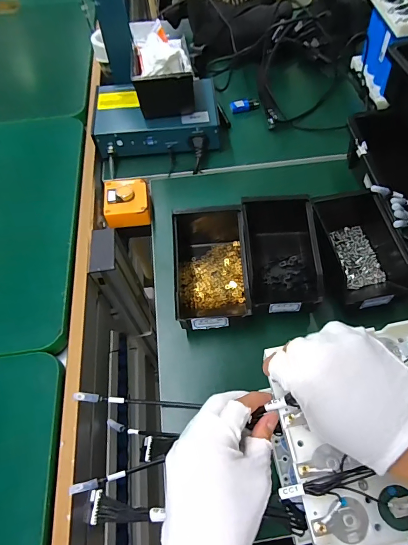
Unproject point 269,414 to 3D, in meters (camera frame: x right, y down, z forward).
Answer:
(0.059, 0.126, 0.299)

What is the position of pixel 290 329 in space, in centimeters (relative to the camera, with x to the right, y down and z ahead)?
(12.8, 8.6, 50.9)

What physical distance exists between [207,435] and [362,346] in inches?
5.26

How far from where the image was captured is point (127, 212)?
2.029ft

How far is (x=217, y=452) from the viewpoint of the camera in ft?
0.818

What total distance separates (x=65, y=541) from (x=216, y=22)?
101.9 cm

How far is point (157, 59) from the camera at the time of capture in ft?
2.218

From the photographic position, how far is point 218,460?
9.68 inches

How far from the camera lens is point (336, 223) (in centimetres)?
62.2

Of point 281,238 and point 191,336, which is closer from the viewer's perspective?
point 191,336

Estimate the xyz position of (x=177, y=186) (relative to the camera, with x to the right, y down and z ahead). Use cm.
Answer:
(-4.6, -15.4, 69.2)

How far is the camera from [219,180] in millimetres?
696

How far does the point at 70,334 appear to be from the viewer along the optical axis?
49.8 cm

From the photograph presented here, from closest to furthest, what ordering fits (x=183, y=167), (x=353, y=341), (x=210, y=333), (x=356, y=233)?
(x=353, y=341), (x=210, y=333), (x=356, y=233), (x=183, y=167)

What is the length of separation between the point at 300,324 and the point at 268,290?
7.1 cm

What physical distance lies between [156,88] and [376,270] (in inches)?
19.47

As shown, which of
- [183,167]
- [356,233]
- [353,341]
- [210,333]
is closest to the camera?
[353,341]

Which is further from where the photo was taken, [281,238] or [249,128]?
[249,128]

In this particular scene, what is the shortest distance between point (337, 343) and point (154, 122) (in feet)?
1.974

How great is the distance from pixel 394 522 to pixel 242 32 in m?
0.983

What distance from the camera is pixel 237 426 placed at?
0.268 m

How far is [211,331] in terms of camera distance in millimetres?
506

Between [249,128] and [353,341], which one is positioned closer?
[353,341]
